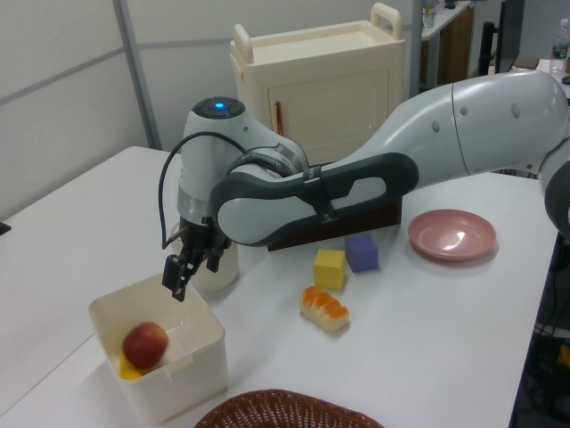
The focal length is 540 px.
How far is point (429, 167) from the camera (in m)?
0.609
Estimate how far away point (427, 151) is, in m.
0.602
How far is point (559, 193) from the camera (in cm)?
55.1
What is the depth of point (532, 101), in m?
0.565
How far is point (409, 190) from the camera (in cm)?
61.7
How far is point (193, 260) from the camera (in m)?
0.856
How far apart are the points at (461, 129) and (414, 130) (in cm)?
5.0
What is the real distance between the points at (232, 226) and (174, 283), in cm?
23.0
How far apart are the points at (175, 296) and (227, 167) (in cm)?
26.6
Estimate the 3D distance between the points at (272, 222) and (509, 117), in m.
0.286
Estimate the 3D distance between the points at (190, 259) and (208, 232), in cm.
6.2
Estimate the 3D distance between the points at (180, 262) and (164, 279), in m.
0.048
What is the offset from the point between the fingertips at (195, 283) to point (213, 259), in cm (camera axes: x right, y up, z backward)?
2.9, 3.9, -1.5
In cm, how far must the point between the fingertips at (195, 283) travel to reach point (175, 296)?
5.8
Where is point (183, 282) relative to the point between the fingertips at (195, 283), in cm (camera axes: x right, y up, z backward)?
-0.6, 1.1, 7.2
